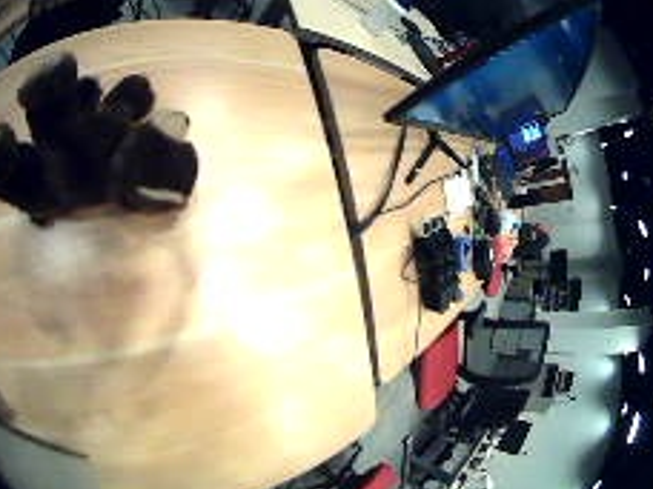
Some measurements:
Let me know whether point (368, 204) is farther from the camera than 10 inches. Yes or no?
Yes.
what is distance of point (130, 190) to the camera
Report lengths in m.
0.116 meters.
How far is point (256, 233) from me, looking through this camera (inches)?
9.4 inches.
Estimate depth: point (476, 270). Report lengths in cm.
69.1 centimeters.
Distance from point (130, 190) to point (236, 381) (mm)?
232 millimeters.
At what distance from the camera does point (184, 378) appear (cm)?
18.6 centimeters.
